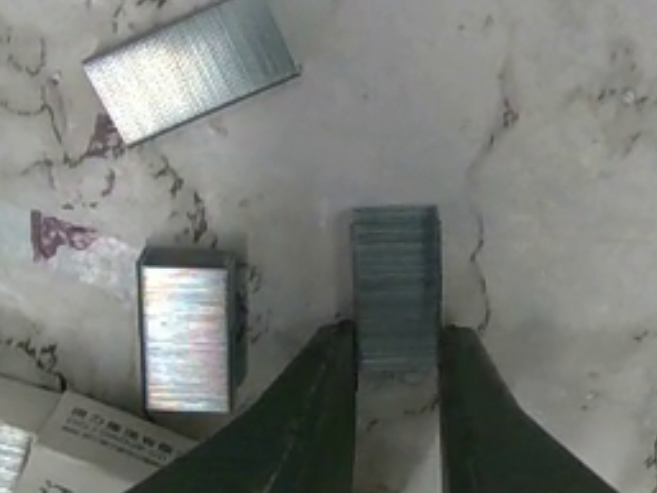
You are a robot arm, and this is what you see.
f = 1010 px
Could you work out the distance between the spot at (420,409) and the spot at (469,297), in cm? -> Around 2.1 cm, point to point.
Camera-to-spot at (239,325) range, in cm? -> 15.1 cm or so.
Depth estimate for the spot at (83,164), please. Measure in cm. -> Somewhere near 14.3 cm.
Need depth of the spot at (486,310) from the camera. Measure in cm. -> It's roughly 15.0 cm from the lens.
